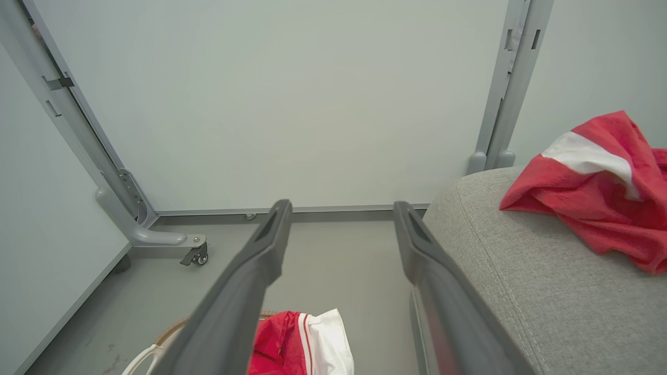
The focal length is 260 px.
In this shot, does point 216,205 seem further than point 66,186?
Yes

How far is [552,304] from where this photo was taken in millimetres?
207

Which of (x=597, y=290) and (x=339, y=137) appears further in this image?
(x=339, y=137)

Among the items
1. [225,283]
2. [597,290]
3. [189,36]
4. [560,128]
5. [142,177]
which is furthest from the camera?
[142,177]

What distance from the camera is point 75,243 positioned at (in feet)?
1.827

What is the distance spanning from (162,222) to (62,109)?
454 millimetres

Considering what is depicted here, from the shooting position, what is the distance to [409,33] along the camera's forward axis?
1.667ft

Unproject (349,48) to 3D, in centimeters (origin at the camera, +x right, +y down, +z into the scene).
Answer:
(3.4, -29.0, 52.8)

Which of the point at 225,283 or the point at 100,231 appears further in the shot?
the point at 100,231

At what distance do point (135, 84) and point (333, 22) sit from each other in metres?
0.484

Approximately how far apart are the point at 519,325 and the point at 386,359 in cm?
35.4

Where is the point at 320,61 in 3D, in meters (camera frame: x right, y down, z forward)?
(-0.026, -0.271, 0.546)

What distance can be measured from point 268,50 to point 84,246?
61.9 centimetres

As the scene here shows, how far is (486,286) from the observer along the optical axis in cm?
25.3

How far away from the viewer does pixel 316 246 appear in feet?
2.442

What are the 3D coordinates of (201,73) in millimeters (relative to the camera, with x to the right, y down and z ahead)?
(-298, -259, 571)

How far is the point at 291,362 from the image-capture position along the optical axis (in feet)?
1.310

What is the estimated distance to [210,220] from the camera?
88.6 cm

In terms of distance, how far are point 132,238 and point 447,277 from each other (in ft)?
2.809

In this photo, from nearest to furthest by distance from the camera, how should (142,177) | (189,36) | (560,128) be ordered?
(189,36)
(560,128)
(142,177)

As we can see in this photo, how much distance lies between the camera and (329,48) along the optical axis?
53.1cm

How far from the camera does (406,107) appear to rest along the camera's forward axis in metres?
0.591

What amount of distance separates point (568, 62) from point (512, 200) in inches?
18.22
